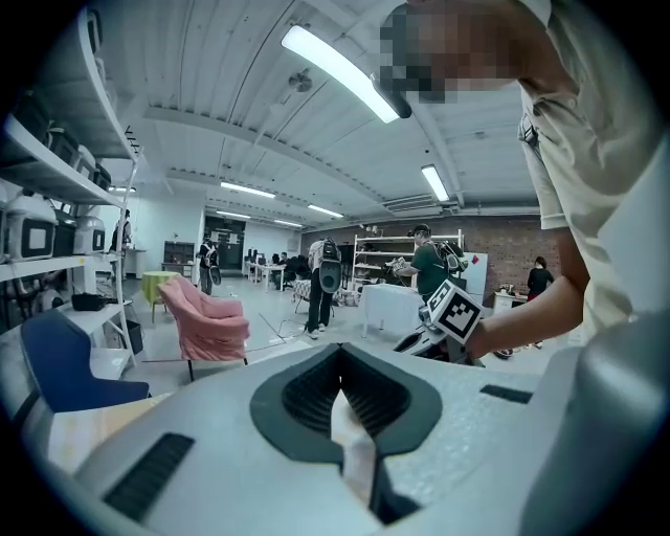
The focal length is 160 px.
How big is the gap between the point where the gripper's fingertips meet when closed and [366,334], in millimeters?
2561

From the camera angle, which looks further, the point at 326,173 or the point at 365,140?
the point at 326,173

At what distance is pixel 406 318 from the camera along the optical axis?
175.8 centimetres

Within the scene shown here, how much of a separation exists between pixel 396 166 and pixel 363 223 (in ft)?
7.366

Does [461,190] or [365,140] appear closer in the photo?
[365,140]

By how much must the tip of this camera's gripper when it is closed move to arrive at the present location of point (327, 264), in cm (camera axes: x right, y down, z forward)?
(-13.3, -8.2, 198.7)

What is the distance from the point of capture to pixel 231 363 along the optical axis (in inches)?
51.19

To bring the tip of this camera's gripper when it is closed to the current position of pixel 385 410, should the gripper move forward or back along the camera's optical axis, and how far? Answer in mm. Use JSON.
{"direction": "back", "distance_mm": 49}

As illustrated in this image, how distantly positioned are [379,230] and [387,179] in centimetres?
166.4

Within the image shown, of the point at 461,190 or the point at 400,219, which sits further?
the point at 400,219

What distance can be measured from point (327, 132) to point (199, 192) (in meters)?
4.284

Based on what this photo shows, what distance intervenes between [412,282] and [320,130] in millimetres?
3629

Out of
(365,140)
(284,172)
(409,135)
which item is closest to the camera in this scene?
(409,135)

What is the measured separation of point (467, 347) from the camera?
188 millimetres

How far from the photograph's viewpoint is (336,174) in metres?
2.890

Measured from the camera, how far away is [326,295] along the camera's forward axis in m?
2.350

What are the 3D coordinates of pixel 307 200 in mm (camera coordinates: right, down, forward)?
(-886, -2003, 4546)

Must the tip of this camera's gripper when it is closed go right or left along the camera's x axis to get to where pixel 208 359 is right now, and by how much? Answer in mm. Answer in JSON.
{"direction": "left", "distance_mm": 993}

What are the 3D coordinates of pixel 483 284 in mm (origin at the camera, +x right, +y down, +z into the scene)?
(2993, 364, 2547)

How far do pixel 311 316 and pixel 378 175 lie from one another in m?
2.949

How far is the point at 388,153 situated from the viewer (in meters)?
2.199

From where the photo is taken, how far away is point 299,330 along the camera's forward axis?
229.8 cm

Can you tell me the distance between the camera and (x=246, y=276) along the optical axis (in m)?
4.956

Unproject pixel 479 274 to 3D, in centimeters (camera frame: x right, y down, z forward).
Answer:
(295.1, 17.2, 260.5)

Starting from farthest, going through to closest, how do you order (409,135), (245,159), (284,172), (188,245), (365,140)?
(188,245)
(284,172)
(245,159)
(365,140)
(409,135)

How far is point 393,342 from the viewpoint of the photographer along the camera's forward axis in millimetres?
2149

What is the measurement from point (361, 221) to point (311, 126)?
127.03 inches
